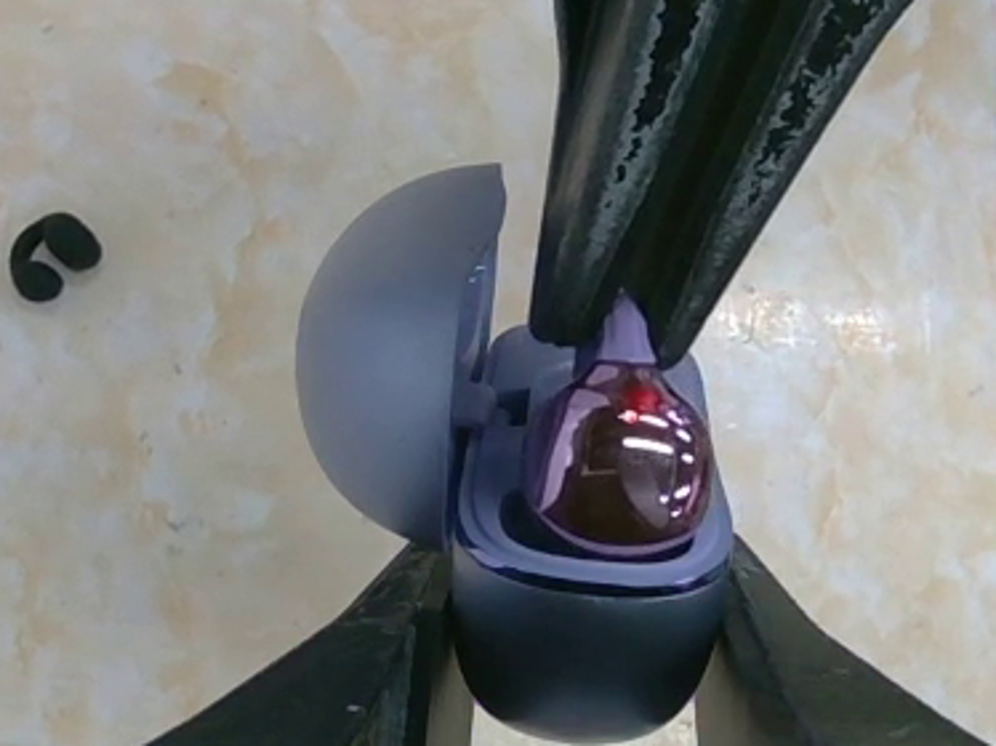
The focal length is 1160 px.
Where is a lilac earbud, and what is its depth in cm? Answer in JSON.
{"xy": [621, 438], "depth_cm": 10.3}
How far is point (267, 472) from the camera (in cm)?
34.2
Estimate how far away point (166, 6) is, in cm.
36.4
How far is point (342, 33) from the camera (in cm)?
37.4
